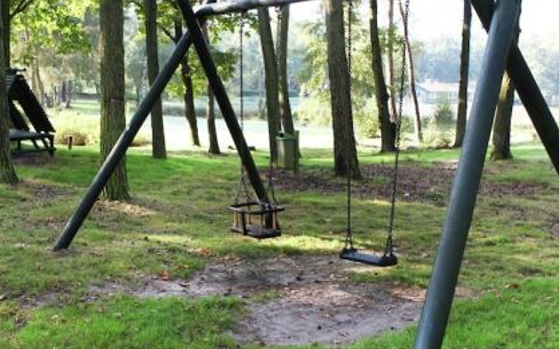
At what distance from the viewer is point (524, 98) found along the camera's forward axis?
14.6 ft

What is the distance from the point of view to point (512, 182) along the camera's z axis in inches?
558

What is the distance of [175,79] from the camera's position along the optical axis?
77.4 feet

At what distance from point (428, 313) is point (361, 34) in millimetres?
30701

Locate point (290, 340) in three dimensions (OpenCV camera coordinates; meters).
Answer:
(0.08, 1.25, 4.84)

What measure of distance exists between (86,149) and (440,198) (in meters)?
10.7

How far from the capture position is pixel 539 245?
321 inches

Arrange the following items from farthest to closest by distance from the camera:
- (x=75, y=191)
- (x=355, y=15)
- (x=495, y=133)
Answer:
(x=355, y=15) > (x=495, y=133) > (x=75, y=191)

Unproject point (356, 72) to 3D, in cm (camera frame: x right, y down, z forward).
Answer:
(412, -551, 3504)

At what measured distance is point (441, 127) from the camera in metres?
33.6

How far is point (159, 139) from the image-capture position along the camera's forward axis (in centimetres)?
1673

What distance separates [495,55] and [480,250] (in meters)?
4.41

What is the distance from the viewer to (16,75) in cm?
1430

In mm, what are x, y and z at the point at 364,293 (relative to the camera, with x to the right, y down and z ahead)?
(790, 1118, 6082)

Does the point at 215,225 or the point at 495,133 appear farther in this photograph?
the point at 495,133

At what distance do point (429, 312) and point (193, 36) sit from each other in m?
4.35

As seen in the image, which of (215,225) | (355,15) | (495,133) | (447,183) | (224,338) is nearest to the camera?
(224,338)

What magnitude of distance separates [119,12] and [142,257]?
4.40m

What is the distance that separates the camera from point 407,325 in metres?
5.17

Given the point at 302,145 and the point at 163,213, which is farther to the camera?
the point at 302,145

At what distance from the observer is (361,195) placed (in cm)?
1201

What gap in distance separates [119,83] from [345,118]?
16.7 feet

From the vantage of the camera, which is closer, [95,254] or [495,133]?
[95,254]
